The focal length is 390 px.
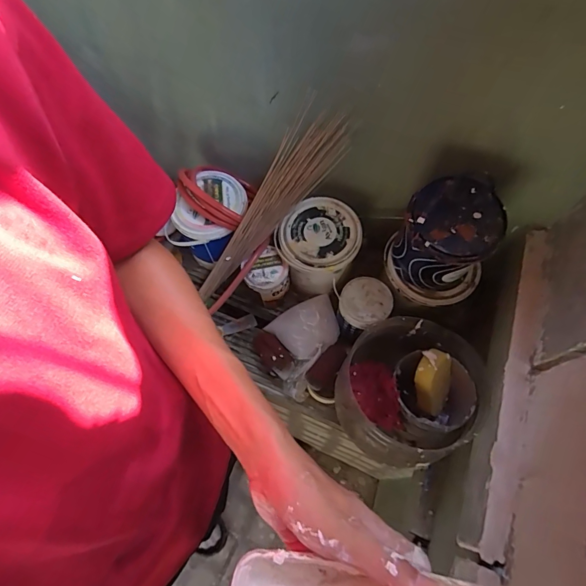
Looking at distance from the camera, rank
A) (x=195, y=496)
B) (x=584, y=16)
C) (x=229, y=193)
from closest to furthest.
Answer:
1. (x=195, y=496)
2. (x=584, y=16)
3. (x=229, y=193)

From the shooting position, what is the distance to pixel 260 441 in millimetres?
285

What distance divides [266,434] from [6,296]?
0.626 feet

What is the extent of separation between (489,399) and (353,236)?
0.39 metres

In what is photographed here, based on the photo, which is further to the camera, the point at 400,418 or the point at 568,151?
the point at 400,418

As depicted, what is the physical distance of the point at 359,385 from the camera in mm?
766

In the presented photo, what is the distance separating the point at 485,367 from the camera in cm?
69.4

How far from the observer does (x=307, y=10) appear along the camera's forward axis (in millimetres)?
580

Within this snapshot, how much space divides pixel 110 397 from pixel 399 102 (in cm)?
65.2

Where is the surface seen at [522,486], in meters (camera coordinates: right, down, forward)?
(0.312, 0.264, 0.572)

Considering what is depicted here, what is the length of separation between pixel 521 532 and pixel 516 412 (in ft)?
0.53

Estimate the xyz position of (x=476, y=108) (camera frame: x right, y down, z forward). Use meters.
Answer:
(0.292, -0.298, 0.630)

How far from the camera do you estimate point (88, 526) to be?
0.868ft

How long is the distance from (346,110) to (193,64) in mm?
330

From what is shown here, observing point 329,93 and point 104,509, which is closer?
point 104,509

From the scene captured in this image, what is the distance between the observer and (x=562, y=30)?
1.571ft

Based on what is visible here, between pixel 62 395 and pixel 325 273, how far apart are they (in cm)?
66.5

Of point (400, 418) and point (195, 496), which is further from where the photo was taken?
point (400, 418)

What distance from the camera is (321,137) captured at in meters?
0.70

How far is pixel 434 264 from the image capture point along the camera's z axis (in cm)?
67.5

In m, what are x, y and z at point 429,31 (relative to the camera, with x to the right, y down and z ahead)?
(0.190, -0.368, 0.538)

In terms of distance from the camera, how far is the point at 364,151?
2.590 feet

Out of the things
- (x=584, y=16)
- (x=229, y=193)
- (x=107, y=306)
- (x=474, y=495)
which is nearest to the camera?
(x=107, y=306)
